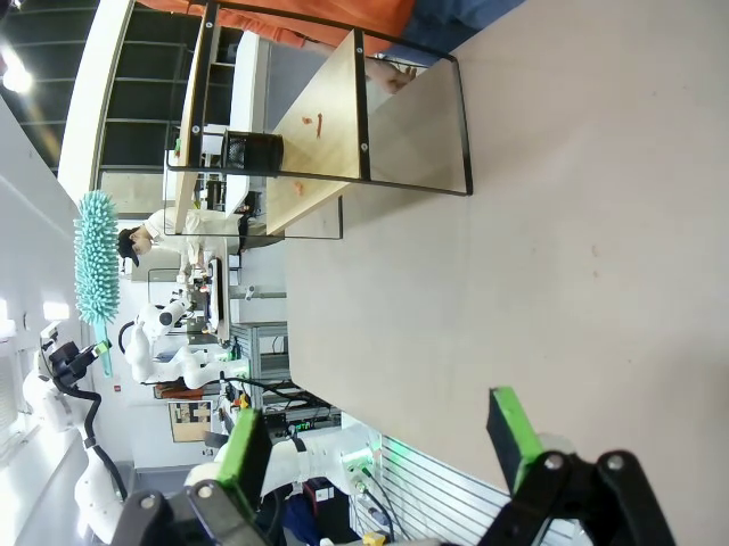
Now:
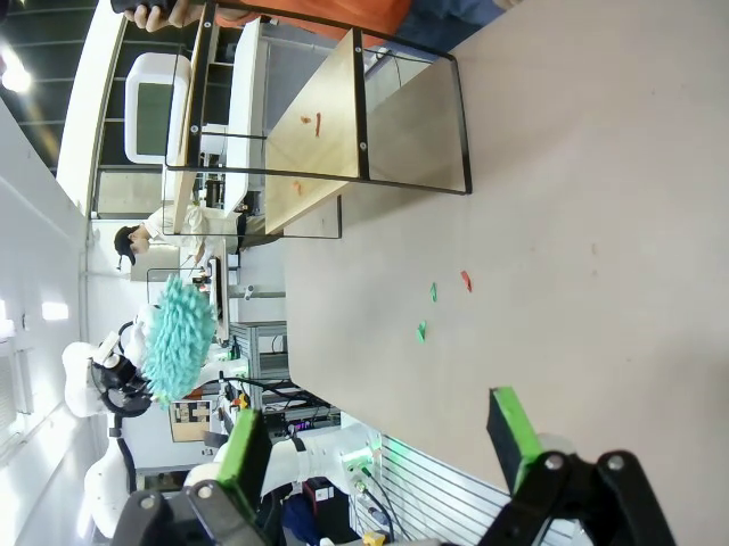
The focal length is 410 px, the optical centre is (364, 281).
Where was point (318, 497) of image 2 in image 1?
[318, 498]
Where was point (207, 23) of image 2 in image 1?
[209, 23]
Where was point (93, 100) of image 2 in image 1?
[95, 100]
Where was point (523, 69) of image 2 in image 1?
[524, 71]
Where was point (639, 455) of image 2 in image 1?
[639, 455]
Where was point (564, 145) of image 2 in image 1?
[564, 146]
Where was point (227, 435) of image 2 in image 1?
[227, 435]
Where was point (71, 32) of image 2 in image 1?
[72, 32]
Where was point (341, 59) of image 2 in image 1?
[342, 60]
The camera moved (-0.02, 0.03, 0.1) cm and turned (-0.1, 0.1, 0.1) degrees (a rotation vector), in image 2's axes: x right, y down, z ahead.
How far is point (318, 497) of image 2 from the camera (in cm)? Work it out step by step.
In image 1: (318, 498)
Lens distortion: too large to triangulate
Depth ≈ 201.9 cm
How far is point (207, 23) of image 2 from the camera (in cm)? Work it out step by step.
In image 1: (209, 23)
Lens distortion: too large to triangulate
Depth ≈ 34.8 cm
